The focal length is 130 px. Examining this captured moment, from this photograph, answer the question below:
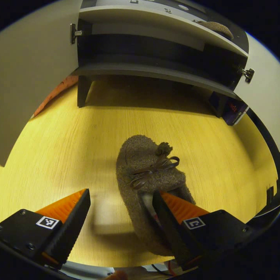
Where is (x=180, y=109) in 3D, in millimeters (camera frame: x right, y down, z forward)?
(140, -114, 392)

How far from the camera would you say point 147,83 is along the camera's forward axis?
48.0cm

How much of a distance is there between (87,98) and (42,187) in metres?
0.319

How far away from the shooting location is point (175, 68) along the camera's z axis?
0.926ft

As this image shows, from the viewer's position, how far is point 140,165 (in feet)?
0.670

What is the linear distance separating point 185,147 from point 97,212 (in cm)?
24.9

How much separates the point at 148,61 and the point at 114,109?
0.191 meters

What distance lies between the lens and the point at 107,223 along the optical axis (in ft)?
0.522

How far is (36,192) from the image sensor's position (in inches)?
6.14

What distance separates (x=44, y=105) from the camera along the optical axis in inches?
12.23

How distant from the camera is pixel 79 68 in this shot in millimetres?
191

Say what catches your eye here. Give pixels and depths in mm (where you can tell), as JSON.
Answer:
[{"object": "wooden floor", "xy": [60, 155], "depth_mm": 219}, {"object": "dark box", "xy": [233, 110]}, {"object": "shoe cabinet", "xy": [153, 72], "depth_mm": 221}, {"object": "fuzzy brown slipper", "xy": [145, 167]}]

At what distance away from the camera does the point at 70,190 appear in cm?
18.1

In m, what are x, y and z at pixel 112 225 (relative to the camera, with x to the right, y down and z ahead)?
(-0.039, 0.164, 0.158)

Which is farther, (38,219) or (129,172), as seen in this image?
(129,172)

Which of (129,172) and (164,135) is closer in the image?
(129,172)

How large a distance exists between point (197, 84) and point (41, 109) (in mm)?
455

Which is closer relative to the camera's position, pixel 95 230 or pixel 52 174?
pixel 95 230
